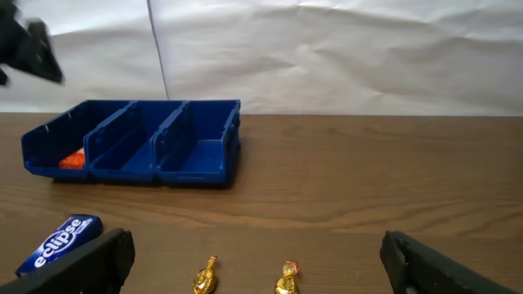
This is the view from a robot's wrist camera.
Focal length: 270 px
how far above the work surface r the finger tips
170 mm.
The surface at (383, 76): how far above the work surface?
90 mm.
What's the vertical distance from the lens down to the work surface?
248 mm.
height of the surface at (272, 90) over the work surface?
59 mm.
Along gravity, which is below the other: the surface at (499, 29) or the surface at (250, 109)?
The surface at (250, 109).
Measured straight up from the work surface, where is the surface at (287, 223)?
0 mm.
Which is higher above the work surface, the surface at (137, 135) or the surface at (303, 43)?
The surface at (303, 43).
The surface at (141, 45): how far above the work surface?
155 mm.
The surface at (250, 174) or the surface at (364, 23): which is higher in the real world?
The surface at (364, 23).
